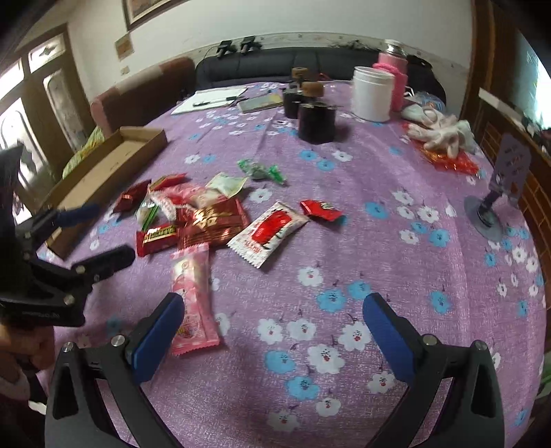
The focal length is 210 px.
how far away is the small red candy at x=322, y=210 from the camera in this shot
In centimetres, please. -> 19.6 cm
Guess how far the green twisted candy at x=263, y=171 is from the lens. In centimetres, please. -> 24.3 cm
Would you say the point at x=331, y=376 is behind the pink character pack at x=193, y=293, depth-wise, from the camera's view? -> No
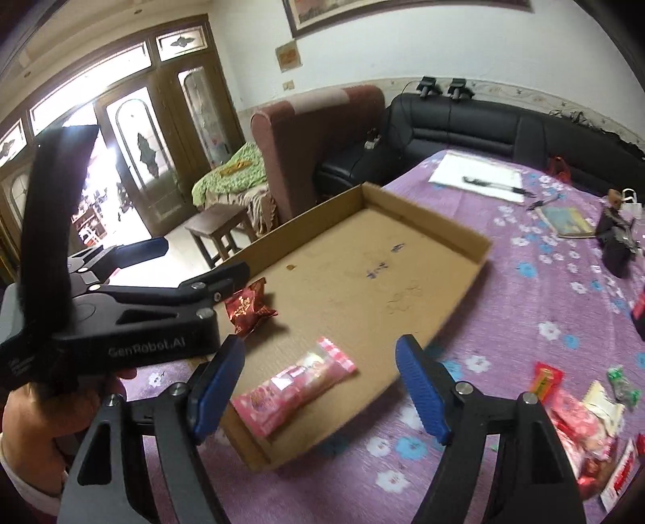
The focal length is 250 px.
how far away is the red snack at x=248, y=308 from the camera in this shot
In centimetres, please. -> 22.3 cm
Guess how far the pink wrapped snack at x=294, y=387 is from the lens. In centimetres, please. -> 17.1 cm
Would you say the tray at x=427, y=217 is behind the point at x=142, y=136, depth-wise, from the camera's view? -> No
